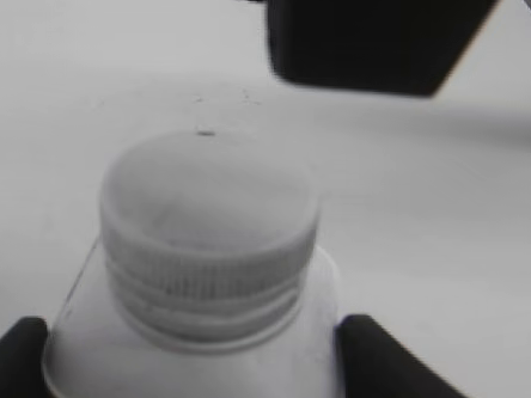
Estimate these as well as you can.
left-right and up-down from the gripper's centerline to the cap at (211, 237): 0.2 centimeters right, 3.5 centimeters up
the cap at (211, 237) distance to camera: 9.4 centimeters
